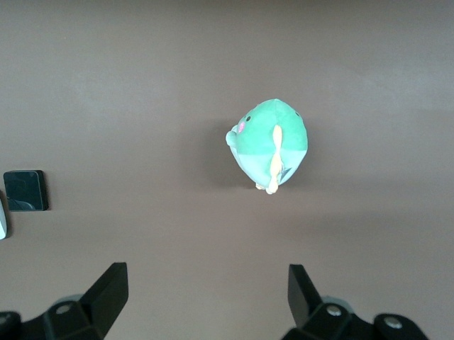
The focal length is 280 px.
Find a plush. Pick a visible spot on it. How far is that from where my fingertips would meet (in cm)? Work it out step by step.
Where the fingertips would meet: pixel (210, 270), depth ≈ 16.4 cm
Plush: pixel (267, 142), depth ≈ 36.4 cm
Ahead = object depth - fingertip depth = 36.4 - 16.4 = 20.0 cm
Right of the fingertips ≈ 6.1 cm
Down from the fingertips ≈ -9.8 cm
Straight-line distance = √(ahead² + right² + down²) = √(20.0² + 6.1² + (-9.8)²) = 23.1 cm
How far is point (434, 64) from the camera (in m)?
0.513
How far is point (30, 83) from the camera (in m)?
0.531
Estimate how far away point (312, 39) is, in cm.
51.1
